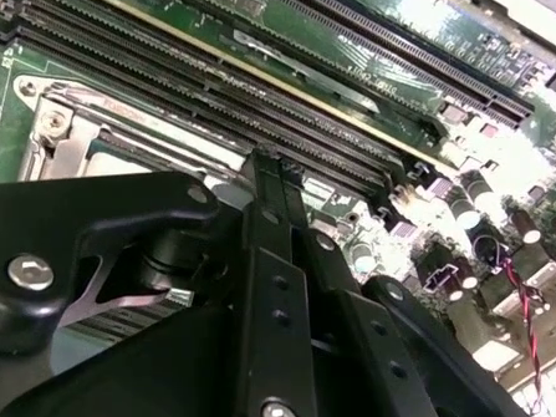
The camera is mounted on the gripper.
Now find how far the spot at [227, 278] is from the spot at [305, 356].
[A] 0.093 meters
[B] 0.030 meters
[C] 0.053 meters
[B]
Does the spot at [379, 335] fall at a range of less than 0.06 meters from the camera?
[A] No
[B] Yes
[A]
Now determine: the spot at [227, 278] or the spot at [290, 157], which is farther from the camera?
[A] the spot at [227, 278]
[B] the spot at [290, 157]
[B]
